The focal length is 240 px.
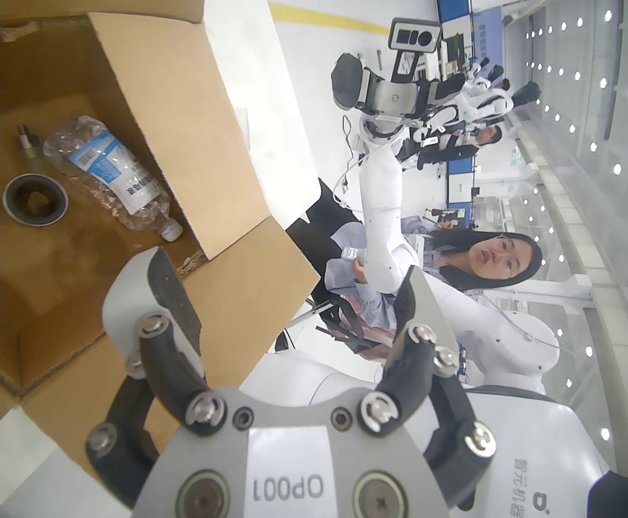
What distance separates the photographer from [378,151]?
1.417 ft

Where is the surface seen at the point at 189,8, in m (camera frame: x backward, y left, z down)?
(-0.214, 0.109, -0.249)

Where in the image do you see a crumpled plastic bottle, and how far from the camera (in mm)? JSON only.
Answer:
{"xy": [110, 169], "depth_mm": 263}

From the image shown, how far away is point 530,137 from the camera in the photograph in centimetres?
539.2

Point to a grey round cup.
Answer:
(35, 200)

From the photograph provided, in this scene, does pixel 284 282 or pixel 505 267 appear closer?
pixel 284 282

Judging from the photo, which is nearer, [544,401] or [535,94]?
[544,401]

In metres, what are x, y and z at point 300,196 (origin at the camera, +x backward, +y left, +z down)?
(-0.660, -0.005, -0.167)

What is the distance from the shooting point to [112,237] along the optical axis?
31.9 cm

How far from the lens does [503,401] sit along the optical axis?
333 mm

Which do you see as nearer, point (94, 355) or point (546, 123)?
point (94, 355)

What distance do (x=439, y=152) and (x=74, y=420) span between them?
398.4 cm

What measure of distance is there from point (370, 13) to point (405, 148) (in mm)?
1672

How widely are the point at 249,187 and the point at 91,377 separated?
0.245 metres

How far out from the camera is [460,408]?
6.9 cm

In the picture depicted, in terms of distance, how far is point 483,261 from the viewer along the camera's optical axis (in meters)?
0.727

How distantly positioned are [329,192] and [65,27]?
0.974 meters

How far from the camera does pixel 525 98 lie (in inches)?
86.34

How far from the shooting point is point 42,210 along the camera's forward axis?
0.247m
